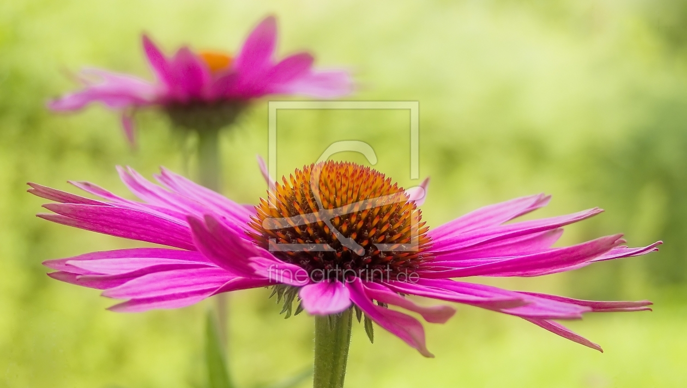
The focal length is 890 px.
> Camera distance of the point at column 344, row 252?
0.160 m.
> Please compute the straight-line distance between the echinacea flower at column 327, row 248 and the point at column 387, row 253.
0.014 m.
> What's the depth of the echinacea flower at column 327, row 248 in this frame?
0.157 m.
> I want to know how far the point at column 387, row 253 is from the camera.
0.165 m.
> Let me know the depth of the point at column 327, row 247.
0.157 m.
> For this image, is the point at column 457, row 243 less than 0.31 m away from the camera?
Yes.
